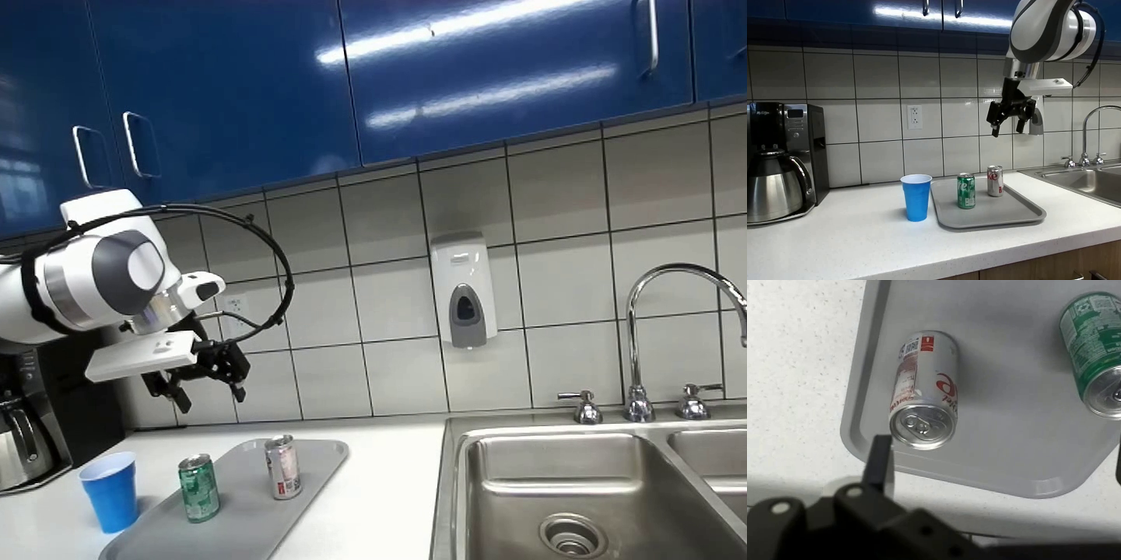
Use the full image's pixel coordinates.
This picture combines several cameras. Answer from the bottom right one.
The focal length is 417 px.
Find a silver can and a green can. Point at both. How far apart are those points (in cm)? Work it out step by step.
Silver can: at (926, 378), depth ≈ 33.7 cm
Green can: at (1107, 345), depth ≈ 30.4 cm
Gap in the image plane ≈ 13.3 cm
Depth gap = 33.7 - 30.4 = 3.3 cm
Total distance = √(gap in the image plane² + depth gap²) = √(13.3² + 3.3²) = 13.7 cm
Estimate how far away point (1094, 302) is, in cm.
34.6
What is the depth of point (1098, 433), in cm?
47.5
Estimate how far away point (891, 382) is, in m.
0.443
